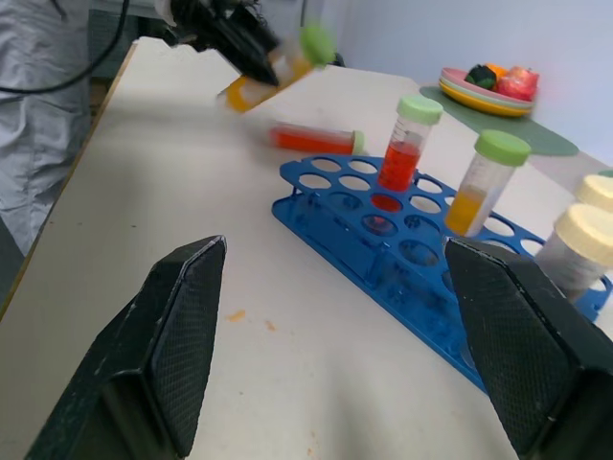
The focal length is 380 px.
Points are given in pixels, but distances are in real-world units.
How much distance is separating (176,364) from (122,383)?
1.1 cm

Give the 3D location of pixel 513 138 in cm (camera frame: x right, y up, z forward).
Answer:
(14.3, 6.1, 25.7)

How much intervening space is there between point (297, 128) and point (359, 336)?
27.3 centimetres

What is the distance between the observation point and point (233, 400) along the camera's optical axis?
19.0 centimetres

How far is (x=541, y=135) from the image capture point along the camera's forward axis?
733mm

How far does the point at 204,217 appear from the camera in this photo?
31.0cm

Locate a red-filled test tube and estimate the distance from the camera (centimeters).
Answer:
(316, 141), 43.9 centimeters

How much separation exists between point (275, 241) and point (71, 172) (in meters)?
0.194

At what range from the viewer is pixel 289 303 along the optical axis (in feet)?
0.824

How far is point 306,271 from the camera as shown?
28.0 centimetres

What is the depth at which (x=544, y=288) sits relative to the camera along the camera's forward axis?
0.070 meters

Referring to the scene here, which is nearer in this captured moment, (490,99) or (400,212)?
(400,212)

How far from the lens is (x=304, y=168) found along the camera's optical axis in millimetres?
315

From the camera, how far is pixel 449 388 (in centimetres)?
22.1

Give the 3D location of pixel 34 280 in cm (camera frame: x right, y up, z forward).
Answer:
(-16.6, -3.3, 22.9)

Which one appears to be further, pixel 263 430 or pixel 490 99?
pixel 490 99

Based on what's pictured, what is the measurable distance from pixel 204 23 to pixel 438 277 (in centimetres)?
28.6

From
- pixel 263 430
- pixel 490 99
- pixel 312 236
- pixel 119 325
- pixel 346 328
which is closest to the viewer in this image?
pixel 119 325
